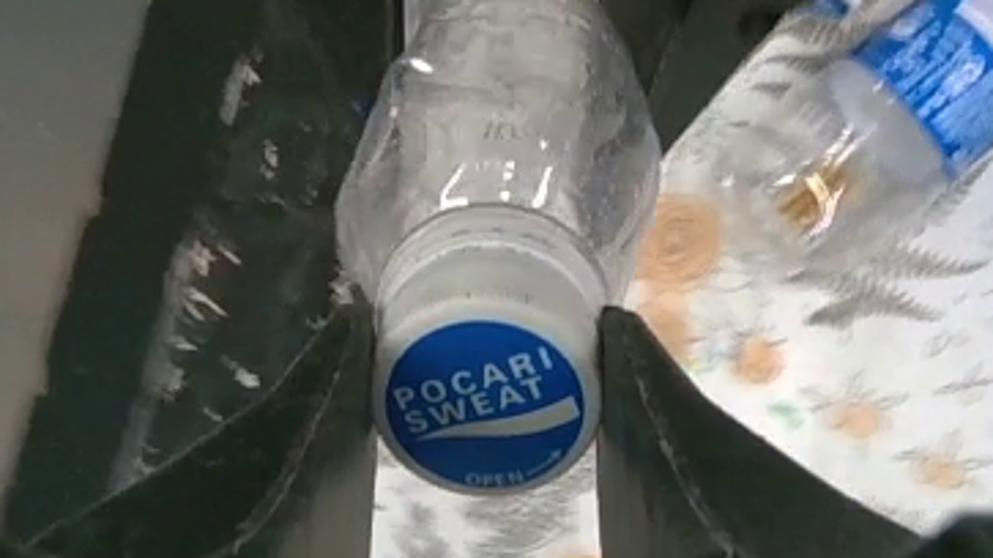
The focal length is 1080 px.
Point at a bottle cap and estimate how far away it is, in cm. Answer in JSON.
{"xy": [488, 294], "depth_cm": 13.3}
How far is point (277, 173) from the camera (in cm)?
47.6
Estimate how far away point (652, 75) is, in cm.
18.5
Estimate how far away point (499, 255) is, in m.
0.139
